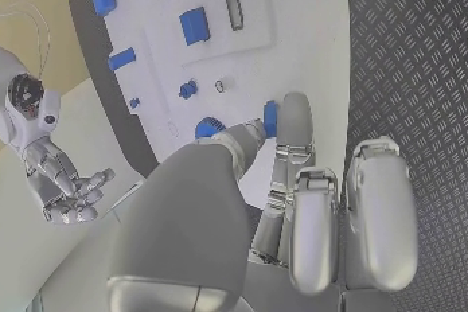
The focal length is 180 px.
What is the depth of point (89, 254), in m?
1.12
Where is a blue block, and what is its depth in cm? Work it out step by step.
Position in the image: (194, 24)
Endpoints: (191, 11), (199, 41)
Apparent size = √((199 - 191)² + (41 - 11)²) = 31 px
Real size ≈ 2.1 cm
Depth = focal length · real size / apparent size = 180 · 2.1 / 31 = 12.2 cm
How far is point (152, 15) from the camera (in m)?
0.17
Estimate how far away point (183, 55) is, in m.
0.17
